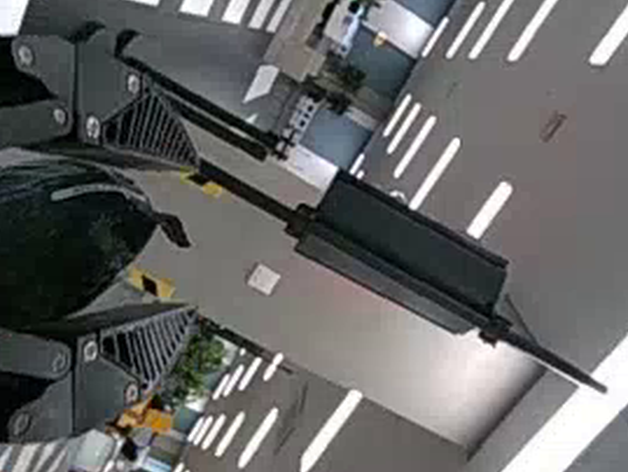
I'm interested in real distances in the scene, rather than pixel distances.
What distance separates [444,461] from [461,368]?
0.812 meters

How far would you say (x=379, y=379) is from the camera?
2540mm

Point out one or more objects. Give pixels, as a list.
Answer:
- glossy black package (38,241)

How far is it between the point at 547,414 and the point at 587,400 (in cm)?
24.9

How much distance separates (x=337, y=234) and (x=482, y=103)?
204.05 inches

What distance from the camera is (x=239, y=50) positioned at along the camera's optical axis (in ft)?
14.813

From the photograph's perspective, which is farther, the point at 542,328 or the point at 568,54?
the point at 568,54

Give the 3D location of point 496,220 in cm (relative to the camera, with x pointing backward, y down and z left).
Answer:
(-405.6, -12.6, -150.4)

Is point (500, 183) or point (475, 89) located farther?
point (475, 89)

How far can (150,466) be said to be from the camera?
9.128 meters

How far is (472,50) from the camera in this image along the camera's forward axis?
7907 mm

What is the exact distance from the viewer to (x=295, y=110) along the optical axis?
11100mm

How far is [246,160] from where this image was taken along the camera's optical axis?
8.015 ft

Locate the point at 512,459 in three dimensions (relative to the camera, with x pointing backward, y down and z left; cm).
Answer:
(-240.4, 110.3, -97.9)

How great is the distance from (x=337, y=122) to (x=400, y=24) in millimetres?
2442

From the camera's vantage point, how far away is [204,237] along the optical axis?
93.77 inches

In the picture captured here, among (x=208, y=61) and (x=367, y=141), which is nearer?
(x=208, y=61)

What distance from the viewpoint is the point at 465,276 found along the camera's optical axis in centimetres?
170.9
